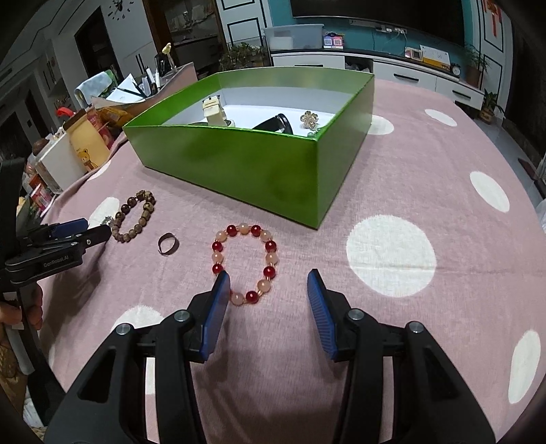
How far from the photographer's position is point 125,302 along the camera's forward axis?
0.446 ft

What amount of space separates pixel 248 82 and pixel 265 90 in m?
0.04

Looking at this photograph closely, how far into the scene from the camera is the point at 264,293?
0.426ft

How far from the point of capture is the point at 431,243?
0.13 metres

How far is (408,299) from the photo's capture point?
0.353 feet

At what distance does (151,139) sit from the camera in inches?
7.49

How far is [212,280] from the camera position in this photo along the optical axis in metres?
0.14

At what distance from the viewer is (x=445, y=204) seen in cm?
14.5

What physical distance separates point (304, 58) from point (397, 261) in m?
1.80

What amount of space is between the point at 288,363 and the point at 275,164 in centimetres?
11.8

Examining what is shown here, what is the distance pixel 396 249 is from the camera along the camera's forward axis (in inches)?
5.17

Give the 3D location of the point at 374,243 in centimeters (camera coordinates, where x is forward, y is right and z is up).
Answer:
(13.8, 7.5, -1.6)

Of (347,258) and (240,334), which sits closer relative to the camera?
(240,334)

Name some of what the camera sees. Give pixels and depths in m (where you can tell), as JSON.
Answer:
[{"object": "red-and-pink bead bracelet", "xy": [244, 262]}, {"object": "cream watch strap", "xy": [213, 110], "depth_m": 0.215}, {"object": "cloth", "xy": [426, 191], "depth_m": 0.158}, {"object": "open green box", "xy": [238, 167], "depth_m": 0.146}, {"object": "small dark ring", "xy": [167, 243]}, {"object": "gold flower brooch", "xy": [309, 119], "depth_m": 0.239}]

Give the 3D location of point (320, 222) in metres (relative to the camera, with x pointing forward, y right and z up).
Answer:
(0.152, 0.037, -0.001)

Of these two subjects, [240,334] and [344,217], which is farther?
[344,217]

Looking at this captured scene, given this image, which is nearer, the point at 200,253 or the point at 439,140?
the point at 200,253

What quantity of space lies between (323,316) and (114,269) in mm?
191
